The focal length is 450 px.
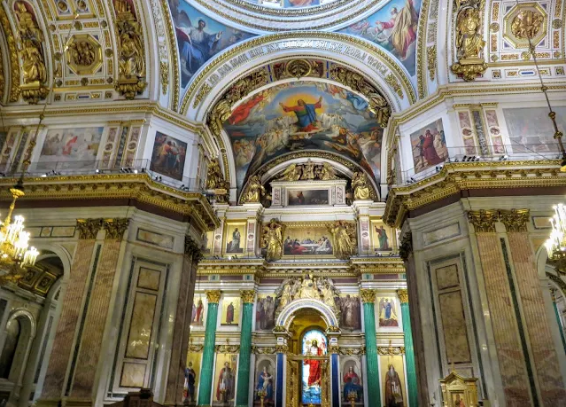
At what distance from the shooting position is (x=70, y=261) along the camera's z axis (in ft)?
38.5

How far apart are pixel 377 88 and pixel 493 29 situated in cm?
374

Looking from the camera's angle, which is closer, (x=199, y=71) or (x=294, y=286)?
(x=199, y=71)

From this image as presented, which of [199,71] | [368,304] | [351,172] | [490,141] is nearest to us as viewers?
[490,141]

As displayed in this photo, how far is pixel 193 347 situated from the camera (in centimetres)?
1838

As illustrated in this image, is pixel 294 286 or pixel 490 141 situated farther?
pixel 294 286

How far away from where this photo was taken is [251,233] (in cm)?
2039

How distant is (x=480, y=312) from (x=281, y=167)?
13852 mm

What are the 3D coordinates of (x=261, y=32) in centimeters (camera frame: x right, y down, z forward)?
(-74, -596, 1560)

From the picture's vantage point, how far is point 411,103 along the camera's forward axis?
1385cm

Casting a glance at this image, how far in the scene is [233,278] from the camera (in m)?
19.5

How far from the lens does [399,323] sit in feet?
59.3

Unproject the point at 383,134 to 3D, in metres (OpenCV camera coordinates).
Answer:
(4.38, -3.02, 19.58)

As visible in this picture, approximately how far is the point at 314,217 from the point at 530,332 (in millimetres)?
12047

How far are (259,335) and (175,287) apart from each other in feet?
24.5

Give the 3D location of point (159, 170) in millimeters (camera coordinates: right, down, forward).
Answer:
(-3647, -971, 13261)

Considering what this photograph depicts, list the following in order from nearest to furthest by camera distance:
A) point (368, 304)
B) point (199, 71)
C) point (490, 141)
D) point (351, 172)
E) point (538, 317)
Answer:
point (538, 317), point (490, 141), point (199, 71), point (368, 304), point (351, 172)

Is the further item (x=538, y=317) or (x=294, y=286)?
(x=294, y=286)

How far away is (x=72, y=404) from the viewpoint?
33.0 ft

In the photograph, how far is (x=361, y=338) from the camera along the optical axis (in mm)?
18212

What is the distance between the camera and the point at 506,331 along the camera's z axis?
9867 millimetres

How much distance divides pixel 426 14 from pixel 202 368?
1493cm

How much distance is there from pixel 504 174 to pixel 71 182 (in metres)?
11.3
